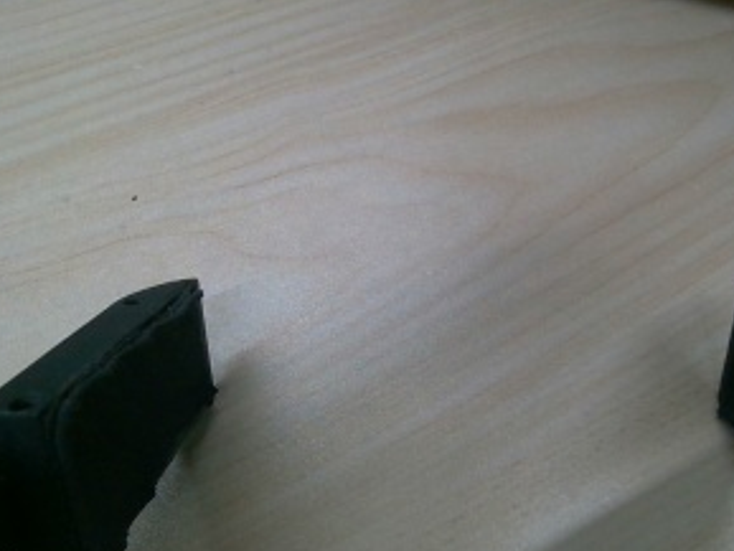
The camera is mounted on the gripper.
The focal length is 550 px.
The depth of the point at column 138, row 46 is 14 cm.
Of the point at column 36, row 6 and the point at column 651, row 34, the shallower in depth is the point at column 651, row 34.
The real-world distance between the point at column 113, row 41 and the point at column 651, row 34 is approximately 14 cm.
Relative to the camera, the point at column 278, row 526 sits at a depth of 9 cm.
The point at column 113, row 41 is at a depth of 14 cm.
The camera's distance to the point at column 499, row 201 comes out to 11 cm.
